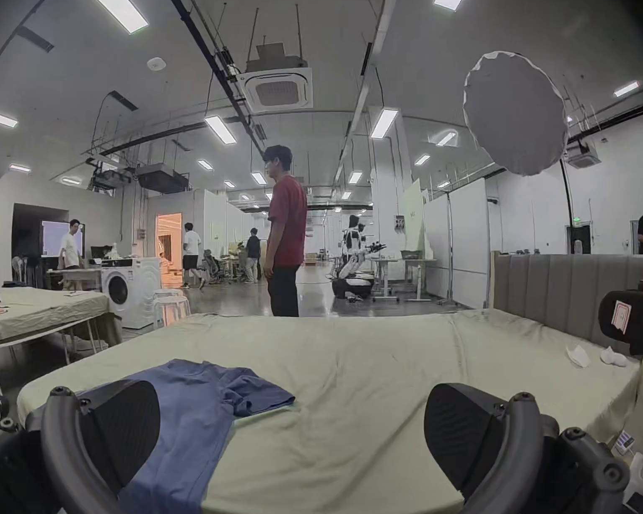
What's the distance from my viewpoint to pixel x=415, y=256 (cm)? 399
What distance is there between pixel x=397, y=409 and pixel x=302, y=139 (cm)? 892
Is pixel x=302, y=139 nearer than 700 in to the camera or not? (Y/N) Y.
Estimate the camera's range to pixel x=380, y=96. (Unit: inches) 224
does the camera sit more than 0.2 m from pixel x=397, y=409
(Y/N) Y.
